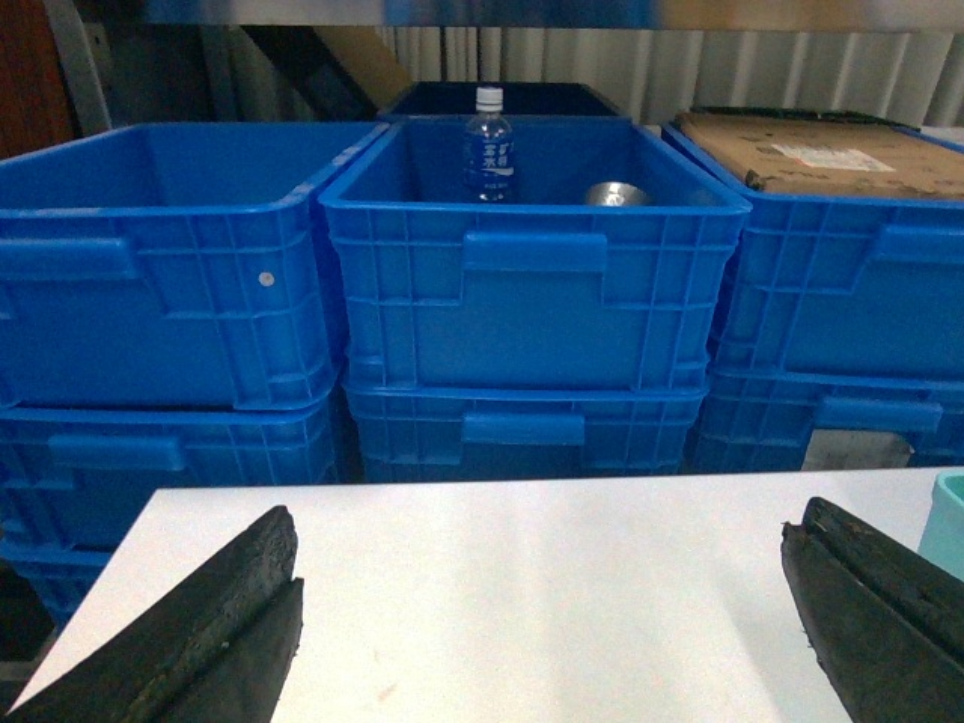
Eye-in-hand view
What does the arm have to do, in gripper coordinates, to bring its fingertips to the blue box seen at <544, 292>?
right by 31 mm, down by 111 mm and forward by 356 mm
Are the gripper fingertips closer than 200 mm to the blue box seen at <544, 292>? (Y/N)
N
